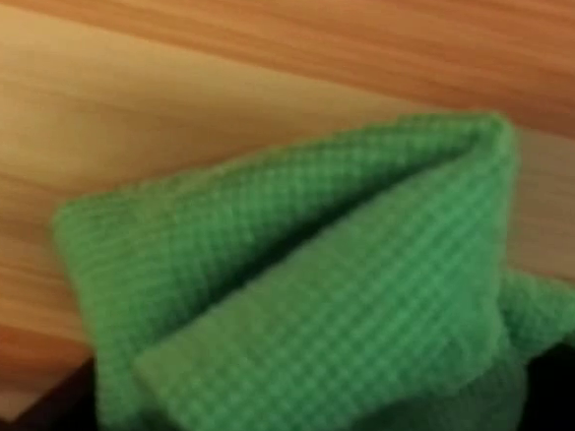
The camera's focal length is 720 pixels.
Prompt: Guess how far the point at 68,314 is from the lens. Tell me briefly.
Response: Looks like 12.9 cm.

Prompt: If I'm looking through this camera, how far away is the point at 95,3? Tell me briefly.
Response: Close to 10.9 cm.

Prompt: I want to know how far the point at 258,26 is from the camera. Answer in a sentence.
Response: I'd say 10.9 cm.

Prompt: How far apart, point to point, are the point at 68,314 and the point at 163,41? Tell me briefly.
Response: Somewhere around 5.3 cm.

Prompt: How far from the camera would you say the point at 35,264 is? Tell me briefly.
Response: Roughly 12.5 cm.

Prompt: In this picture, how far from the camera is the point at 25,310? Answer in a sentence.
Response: That's 12.8 cm.

